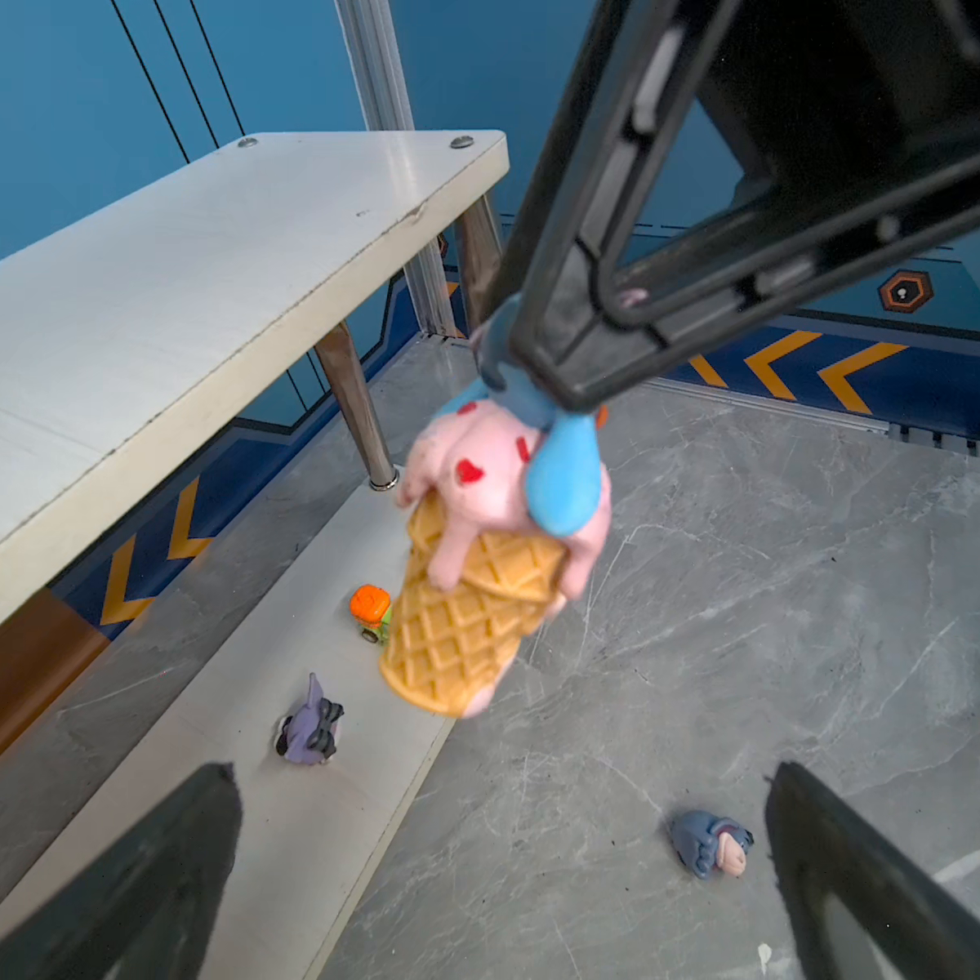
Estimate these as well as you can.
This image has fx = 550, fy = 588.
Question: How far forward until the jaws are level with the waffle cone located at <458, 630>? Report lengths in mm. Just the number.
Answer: 10

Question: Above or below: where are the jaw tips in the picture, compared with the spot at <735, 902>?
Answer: above

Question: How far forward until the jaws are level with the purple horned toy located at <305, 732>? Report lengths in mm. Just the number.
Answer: 179

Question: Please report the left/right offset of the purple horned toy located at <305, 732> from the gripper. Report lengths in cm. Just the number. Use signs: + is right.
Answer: -12.5

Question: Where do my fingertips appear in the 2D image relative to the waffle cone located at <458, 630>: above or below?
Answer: below

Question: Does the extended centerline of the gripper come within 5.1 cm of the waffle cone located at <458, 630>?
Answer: yes

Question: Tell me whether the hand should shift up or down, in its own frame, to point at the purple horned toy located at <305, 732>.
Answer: down

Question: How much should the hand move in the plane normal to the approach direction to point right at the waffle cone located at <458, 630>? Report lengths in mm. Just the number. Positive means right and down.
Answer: -8, -25

